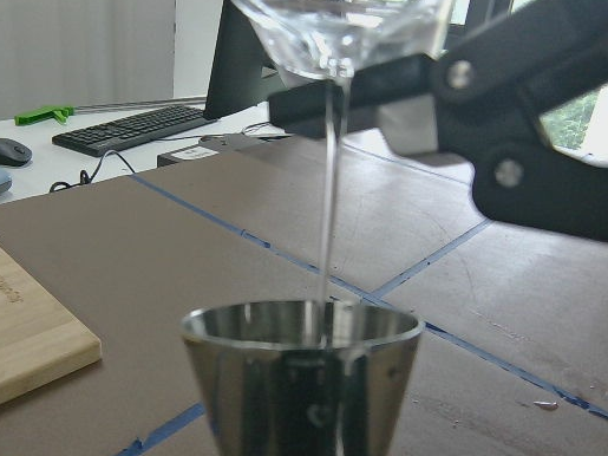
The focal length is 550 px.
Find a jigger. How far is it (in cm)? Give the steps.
Pixel: (304, 403)
Edges: (204, 401), (400, 401)
Apparent size = 400 - 204 = 196 px
Real size ≈ 3.8 cm
Distance = focal length × real size / apparent size = 550 × 3.8 / 196 = 10.7 cm
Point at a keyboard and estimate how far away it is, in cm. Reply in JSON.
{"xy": [123, 134], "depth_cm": 122.2}
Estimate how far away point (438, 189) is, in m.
0.813
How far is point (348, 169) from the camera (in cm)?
86.6
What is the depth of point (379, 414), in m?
0.103
